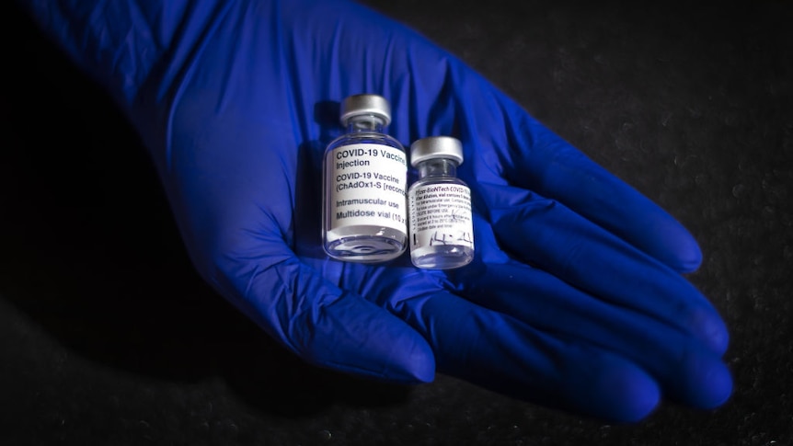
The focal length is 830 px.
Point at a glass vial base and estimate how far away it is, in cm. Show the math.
Location: (365, 244)
Edge pixels: (325, 245), (406, 244)
Apparent size = √((406 − 325)² + (245 − 244)²) = 81 px
True size ≈ 2.1 cm
Depth = focal length × true size ÷ apparent size = 830 × 2.1 ÷ 81 = 21.5 cm
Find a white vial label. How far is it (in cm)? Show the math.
Location: (366, 187)
Edge pixels: (364, 144), (369, 224)
Apparent size = √((369 − 364)² + (224 − 144)²) = 80 px
True size ≈ 2.0 cm
Depth = focal length × true size ÷ apparent size = 830 × 2.0 ÷ 80 = 20.8 cm
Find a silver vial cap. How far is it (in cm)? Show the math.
Location: (436, 149)
Edge pixels: (410, 151), (462, 148)
Apparent size = √((462 − 410)² + (151 − 148)²) = 52 px
True size ≈ 1.4 cm
Depth = focal length × true size ÷ apparent size = 830 × 1.4 ÷ 52 = 22.3 cm
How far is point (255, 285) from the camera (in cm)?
20.2
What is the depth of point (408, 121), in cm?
24.5
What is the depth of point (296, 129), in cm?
23.4
